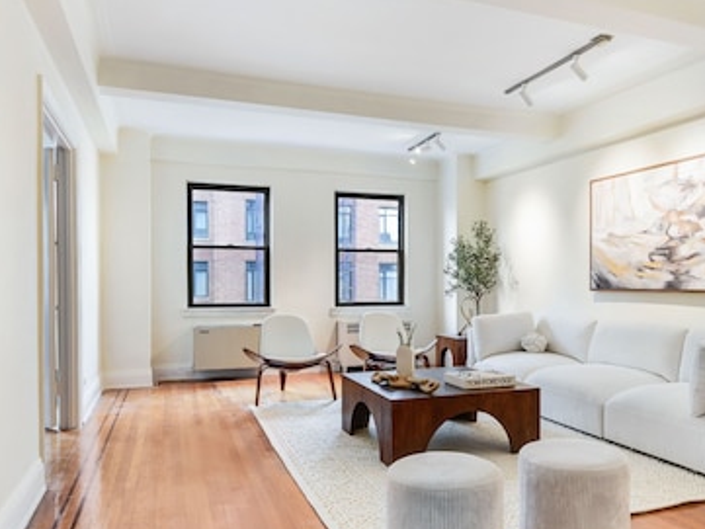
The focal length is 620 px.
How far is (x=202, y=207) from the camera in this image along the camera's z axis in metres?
7.32

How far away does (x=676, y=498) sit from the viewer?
2986mm

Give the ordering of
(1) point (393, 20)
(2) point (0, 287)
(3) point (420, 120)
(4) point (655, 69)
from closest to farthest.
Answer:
(2) point (0, 287)
(1) point (393, 20)
(4) point (655, 69)
(3) point (420, 120)

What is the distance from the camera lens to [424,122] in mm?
5569

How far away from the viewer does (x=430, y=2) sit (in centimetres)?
362

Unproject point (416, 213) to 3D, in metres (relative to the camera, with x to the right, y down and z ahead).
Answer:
(0.85, -0.65, 8.05)

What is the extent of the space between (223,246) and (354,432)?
143 inches

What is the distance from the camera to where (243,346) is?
7.00 m

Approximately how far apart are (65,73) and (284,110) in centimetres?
167

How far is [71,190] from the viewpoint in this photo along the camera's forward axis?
4731 millimetres

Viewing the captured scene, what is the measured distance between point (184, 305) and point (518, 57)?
4.52 m

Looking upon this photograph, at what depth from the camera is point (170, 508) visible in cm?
308

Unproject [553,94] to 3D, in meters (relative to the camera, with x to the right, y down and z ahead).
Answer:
(1.77, -1.49, 5.39)

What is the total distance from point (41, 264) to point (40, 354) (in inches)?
19.1

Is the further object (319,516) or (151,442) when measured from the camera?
(151,442)

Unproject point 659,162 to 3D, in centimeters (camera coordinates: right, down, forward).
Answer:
(247, -82, 487)

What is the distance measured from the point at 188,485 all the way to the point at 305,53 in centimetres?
291

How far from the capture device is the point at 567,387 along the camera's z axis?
4.46 m

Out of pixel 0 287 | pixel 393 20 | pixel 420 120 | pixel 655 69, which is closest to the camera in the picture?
pixel 0 287

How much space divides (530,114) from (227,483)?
434cm

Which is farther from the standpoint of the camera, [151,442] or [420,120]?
[420,120]

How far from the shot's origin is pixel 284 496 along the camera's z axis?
3.22m

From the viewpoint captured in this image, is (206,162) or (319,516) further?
(206,162)
